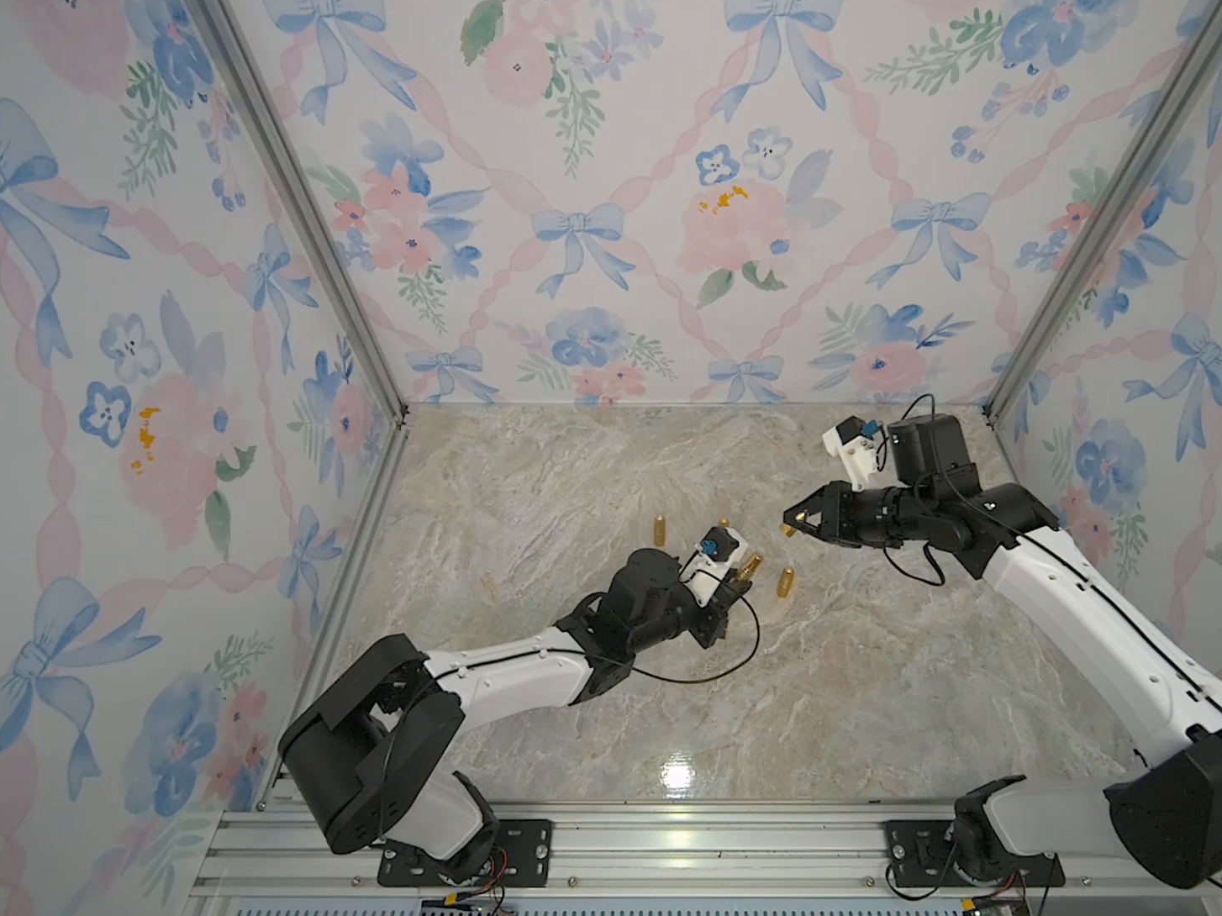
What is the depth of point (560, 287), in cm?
106.7
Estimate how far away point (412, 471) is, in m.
1.139
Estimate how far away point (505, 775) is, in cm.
81.8
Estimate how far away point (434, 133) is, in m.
0.873
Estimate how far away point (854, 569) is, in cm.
101.3
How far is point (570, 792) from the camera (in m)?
0.803
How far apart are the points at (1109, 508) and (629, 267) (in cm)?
84.3
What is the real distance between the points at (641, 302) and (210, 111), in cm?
62.7
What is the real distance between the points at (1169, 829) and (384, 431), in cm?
126.4
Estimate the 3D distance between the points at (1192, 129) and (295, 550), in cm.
136.8
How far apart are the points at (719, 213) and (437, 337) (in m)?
0.549
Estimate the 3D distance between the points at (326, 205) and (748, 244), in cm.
65.0
